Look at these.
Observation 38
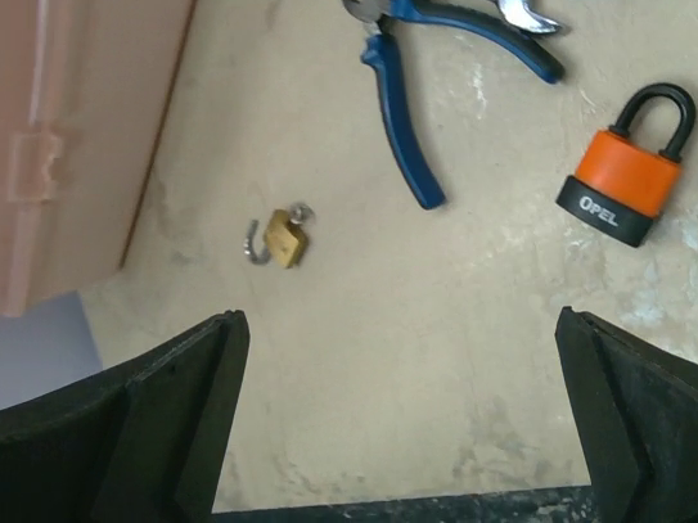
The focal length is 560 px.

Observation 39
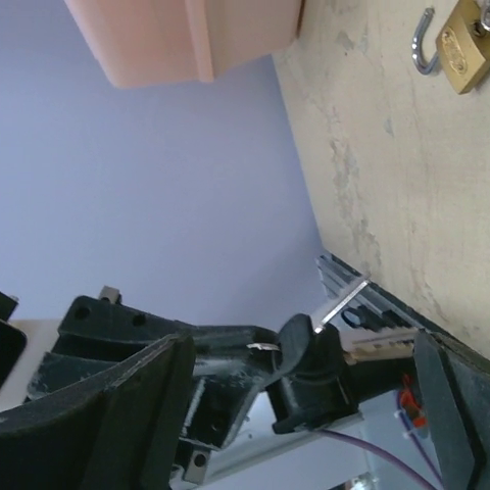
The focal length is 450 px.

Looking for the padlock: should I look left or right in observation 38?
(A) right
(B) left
(A)
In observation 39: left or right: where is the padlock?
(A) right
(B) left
(A)
